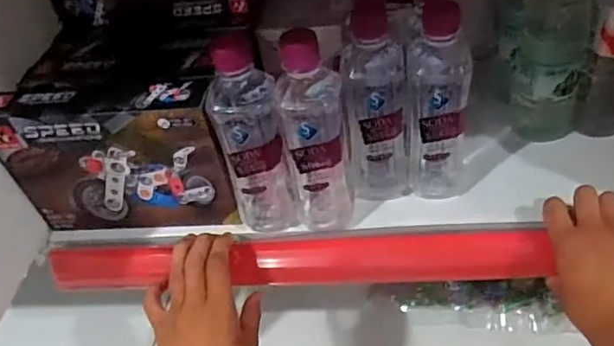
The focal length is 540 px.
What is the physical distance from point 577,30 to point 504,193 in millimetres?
170

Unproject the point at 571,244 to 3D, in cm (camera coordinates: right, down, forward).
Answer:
(22.9, 6.2, 45.7)

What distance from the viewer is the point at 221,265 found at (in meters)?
0.502

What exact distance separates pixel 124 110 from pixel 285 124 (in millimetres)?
136

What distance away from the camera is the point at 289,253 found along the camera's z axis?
21.46 inches

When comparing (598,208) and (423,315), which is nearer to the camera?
(598,208)

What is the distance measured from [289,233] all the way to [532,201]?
0.242 metres

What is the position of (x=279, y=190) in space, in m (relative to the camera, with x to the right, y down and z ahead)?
(-0.025, 0.016, 0.511)

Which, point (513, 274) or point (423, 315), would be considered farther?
point (423, 315)

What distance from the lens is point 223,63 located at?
43.9 centimetres

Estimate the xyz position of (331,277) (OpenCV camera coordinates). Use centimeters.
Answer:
(2.6, 10.6, 55.7)

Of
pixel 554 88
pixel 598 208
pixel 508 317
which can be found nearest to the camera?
pixel 598 208

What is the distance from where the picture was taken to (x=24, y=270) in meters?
0.543

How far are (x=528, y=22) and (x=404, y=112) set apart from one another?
0.155 m

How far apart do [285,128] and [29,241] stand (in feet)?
0.935

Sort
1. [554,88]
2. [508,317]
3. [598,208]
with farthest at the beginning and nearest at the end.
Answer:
[508,317] → [554,88] → [598,208]

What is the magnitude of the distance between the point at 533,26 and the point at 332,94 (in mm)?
219

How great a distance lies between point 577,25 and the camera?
0.488 meters

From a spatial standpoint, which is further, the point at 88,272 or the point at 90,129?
the point at 88,272

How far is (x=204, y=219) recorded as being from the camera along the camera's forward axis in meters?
0.566

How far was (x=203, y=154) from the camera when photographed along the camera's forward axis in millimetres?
495

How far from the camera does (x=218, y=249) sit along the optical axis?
0.516 m

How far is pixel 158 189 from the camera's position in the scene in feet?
1.733
